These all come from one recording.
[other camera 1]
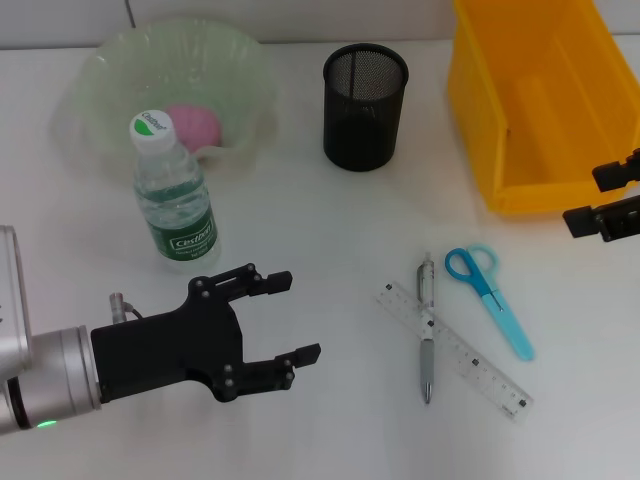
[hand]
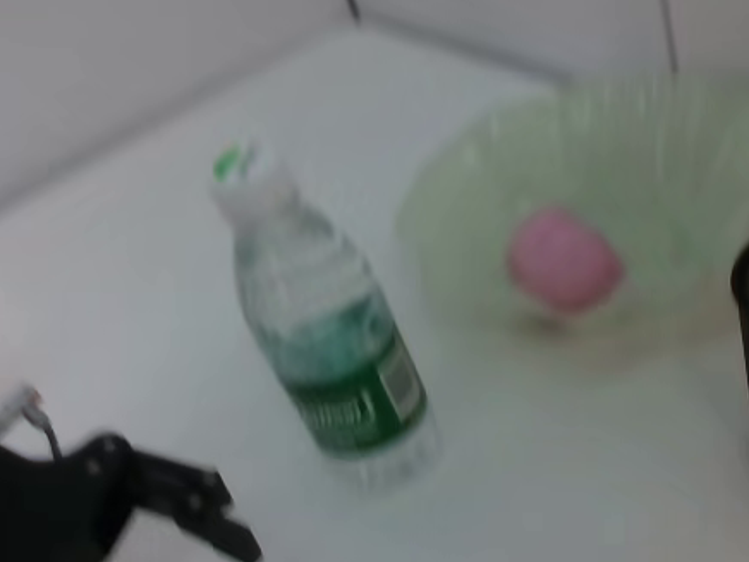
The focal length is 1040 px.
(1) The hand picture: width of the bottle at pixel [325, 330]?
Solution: approx. 0.059 m
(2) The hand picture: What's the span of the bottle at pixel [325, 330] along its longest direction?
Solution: approx. 0.174 m
